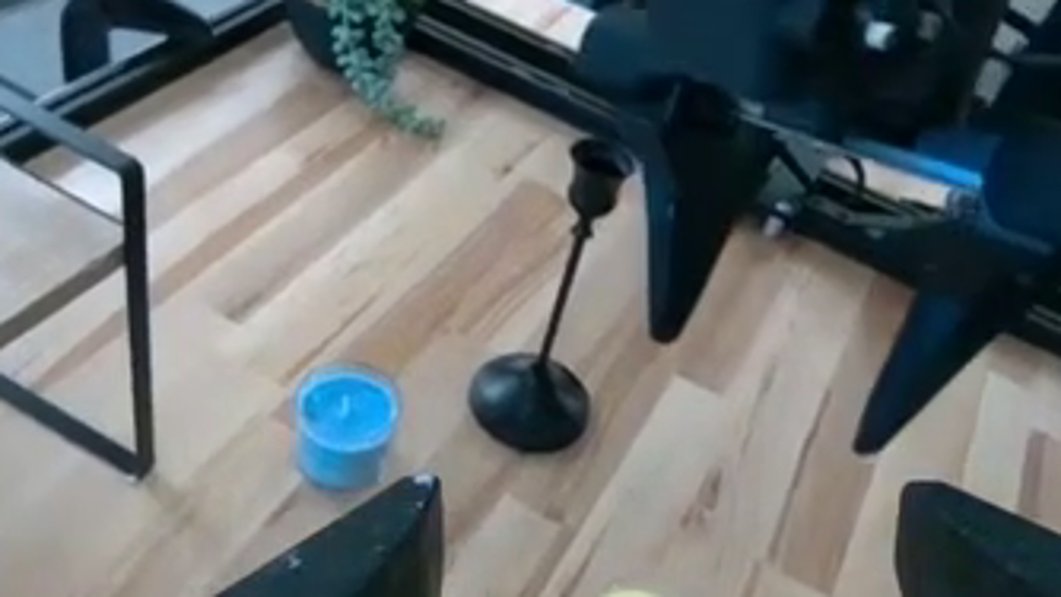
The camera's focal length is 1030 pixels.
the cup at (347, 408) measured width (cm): 4.7
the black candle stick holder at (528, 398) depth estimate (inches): 22.7
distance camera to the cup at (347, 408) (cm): 51.5
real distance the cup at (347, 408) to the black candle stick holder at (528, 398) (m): 0.108
